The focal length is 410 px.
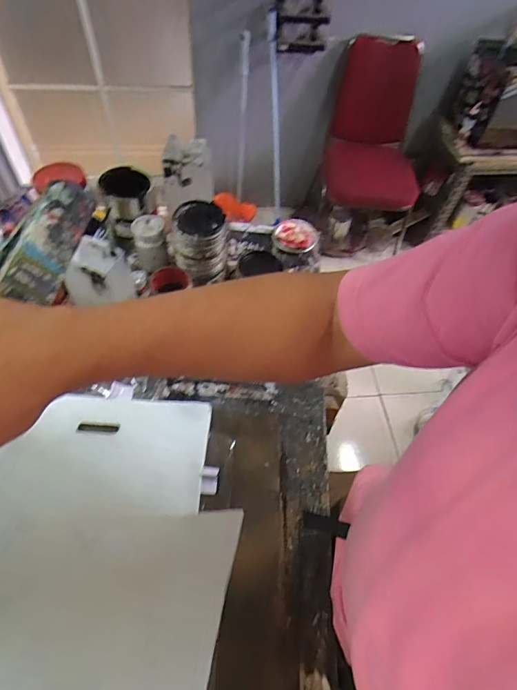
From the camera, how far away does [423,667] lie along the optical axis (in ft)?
0.922

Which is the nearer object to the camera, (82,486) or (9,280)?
(9,280)

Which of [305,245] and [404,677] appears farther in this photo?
[305,245]

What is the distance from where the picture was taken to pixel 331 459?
1586 mm

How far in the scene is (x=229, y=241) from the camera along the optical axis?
98.1cm

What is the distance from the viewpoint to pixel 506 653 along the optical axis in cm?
21.6

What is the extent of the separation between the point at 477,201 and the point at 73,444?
86.93 inches

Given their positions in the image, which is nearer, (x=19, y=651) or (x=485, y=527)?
(x=485, y=527)

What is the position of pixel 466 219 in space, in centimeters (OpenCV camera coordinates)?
(107.5, -65.1, 211.1)

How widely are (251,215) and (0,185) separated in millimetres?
1302

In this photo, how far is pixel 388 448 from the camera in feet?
5.286

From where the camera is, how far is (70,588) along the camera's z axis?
1.747ft

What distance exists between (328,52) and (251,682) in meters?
2.205

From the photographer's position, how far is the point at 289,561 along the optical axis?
58.9cm

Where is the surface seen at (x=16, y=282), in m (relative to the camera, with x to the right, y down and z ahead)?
(-0.173, -0.045, 0.291)

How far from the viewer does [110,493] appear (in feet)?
2.041

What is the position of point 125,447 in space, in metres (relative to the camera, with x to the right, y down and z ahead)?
(-0.218, 0.168, 0.669)

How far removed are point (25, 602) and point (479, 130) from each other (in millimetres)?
2277

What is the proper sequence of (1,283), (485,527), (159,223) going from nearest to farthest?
(485,527)
(1,283)
(159,223)

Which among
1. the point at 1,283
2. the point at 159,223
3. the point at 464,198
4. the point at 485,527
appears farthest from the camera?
the point at 464,198

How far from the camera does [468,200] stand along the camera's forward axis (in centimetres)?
204.3

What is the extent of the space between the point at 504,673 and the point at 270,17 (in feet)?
6.388

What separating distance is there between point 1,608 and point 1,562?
0.222ft
